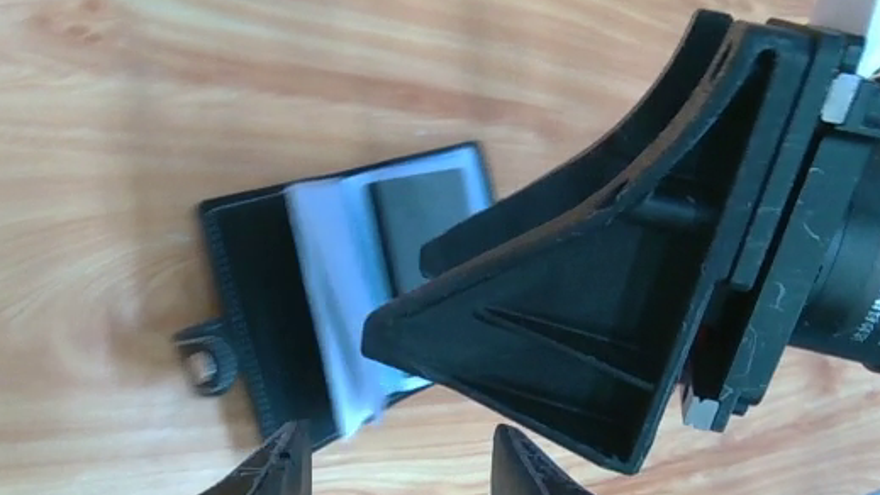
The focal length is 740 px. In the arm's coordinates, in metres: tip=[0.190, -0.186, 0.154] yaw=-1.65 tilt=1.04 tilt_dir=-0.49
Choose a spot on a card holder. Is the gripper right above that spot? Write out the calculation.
Card holder: at (256, 348)
Going straight down, the gripper lands at: (171, 401)
Offset right in the image ~ 0.028 m
Offset up in the image ~ 0.020 m
Image right, in the arm's axes = (cos(yaw), sin(yaw)) = (cos(-1.65), sin(-1.65)) = (-0.079, -0.997)
Image up, in the arm's axes = (-sin(yaw), cos(yaw)) = (0.997, -0.079)
Move = offset right * image right + offset up * image up = 0.028 * (-0.079, -0.997) + 0.020 * (0.997, -0.079) = (0.018, -0.029) m
Goal = tip + move = (0.190, -0.186) + (0.018, -0.029) = (0.208, -0.215) m
Length of the move = sqrt(0.018**2 + (-0.029)**2) = 0.034 m
Lined up (within 0.02 m)? 0.034 >= 0.02, so no
